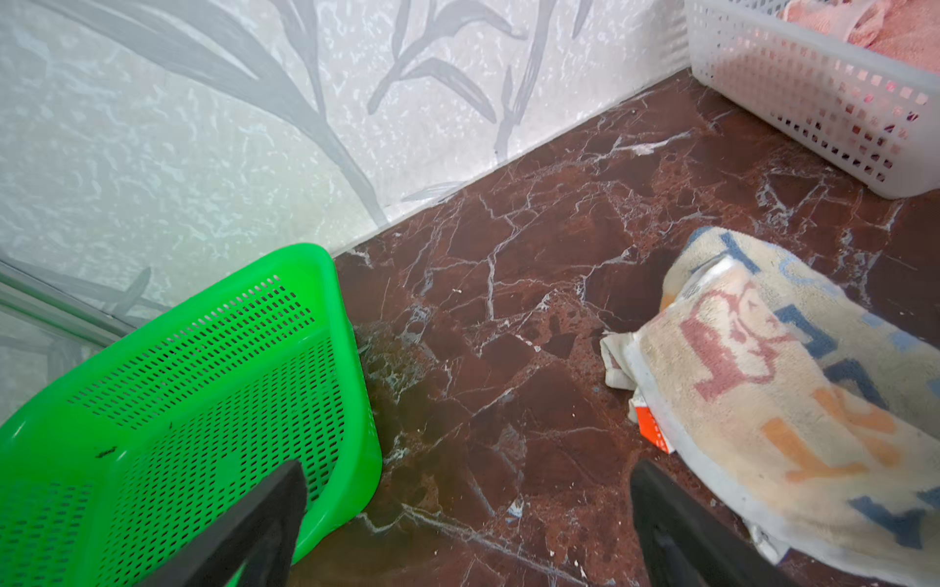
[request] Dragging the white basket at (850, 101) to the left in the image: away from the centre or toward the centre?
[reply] toward the centre
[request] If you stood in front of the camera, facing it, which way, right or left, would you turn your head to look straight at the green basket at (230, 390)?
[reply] right
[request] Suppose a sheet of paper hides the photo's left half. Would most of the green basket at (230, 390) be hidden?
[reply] yes
